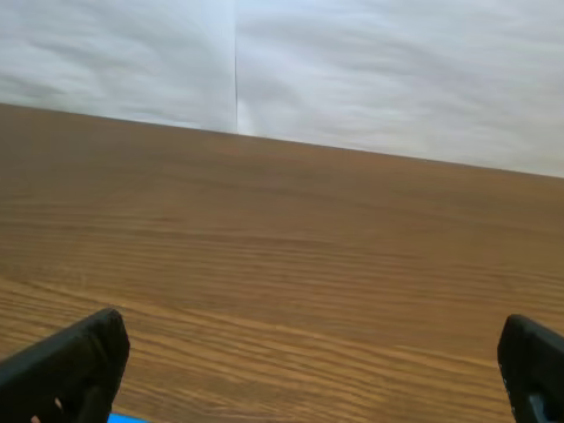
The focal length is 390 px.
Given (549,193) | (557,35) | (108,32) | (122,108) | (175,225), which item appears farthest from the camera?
(122,108)

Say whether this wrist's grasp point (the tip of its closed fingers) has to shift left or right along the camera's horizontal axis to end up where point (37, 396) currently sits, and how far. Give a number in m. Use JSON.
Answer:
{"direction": "left", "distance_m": 0.052}

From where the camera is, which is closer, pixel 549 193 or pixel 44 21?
pixel 549 193

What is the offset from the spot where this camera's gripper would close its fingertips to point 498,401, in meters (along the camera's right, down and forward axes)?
(0.147, 0.104, 0.161)

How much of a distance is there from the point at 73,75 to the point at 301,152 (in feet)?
1.36

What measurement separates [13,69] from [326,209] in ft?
2.03

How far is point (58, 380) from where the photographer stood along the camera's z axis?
76mm

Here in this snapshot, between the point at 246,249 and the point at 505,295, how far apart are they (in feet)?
0.85

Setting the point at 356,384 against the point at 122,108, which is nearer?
the point at 356,384

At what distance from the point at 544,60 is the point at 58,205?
2.119ft

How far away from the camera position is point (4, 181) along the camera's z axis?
1.652ft

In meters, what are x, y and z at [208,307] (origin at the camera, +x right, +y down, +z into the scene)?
(-0.062, 0.082, 0.333)

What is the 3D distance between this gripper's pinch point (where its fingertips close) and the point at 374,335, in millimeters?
232

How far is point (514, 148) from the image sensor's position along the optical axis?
56.6 centimetres

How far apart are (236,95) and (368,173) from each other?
0.25 metres

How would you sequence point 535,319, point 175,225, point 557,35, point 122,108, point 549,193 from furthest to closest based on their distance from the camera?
point 122,108, point 549,193, point 557,35, point 175,225, point 535,319

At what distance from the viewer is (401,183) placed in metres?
0.53

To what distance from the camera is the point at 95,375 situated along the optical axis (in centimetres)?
8.8

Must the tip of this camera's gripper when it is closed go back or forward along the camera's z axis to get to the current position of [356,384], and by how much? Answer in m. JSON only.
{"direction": "forward", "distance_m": 0.173}

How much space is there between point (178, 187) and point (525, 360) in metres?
0.47

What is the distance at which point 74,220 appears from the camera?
43.7 centimetres

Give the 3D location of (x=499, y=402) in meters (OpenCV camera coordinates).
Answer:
(0.156, 0.136, 0.260)

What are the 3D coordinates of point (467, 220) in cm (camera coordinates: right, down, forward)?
(23.0, 1.1, 46.0)

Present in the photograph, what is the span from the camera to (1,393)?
6.7 centimetres

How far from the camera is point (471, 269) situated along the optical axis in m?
0.38

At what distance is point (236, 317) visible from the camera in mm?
323

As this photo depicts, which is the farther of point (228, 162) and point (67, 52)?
point (67, 52)
